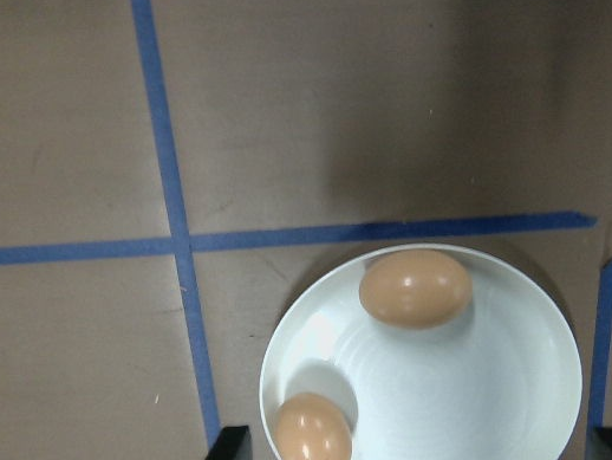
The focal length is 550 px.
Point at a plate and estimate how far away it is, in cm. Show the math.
Pixel: (466, 416)
Edge pixels: (259, 387), (581, 387)
Span in the image = 581 − 259 = 322 px
True span ≈ 18.6 cm
Distance from the camera = focal length × true span ÷ span in the image = 550 × 18.6 ÷ 322 = 31.8 cm
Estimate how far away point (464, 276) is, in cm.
29.0
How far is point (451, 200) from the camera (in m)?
0.301
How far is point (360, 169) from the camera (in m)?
0.295
